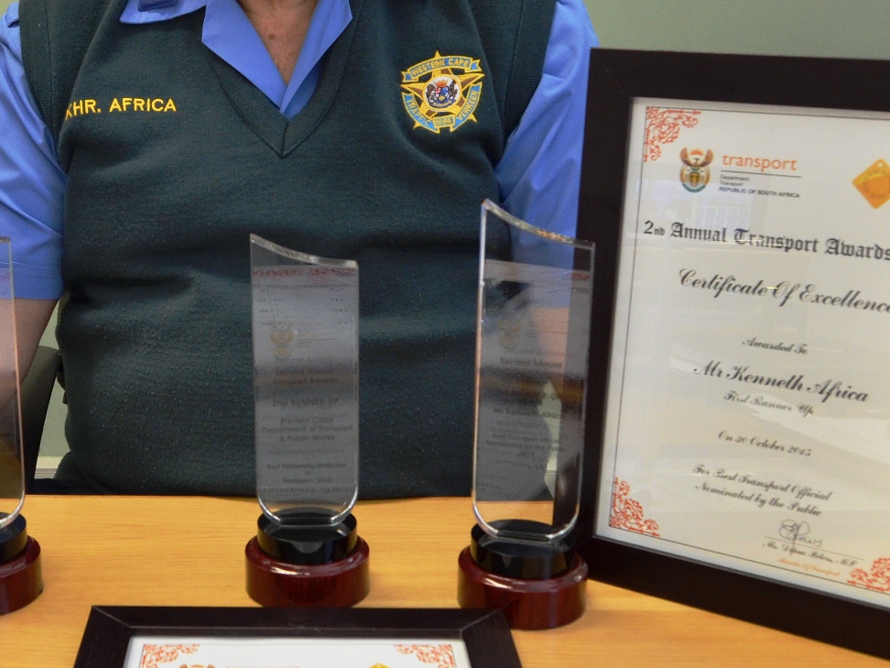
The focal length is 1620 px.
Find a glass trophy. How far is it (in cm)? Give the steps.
Pixel: (529, 423)
Edge pixels: (522, 627), (532, 226)
Span in the image = √((532 − 522)² + (627 − 226)²) = 401 px
Real span ≈ 23.0 cm
Distance = focal length × real span ÷ span in the image = 1620 × 23.0 ÷ 401 = 92.9 cm
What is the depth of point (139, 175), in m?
1.401
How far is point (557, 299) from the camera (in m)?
0.901
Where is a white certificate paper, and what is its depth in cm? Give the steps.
Pixel: (786, 341)
Edge pixels: (765, 578), (805, 114)
Span in the image = √((805 − 765)² + (578 − 114)²) = 466 px
Real span ≈ 26.0 cm
Distance = focal length × real span ÷ span in the image = 1620 × 26.0 ÷ 466 = 90.4 cm
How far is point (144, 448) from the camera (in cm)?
140.4
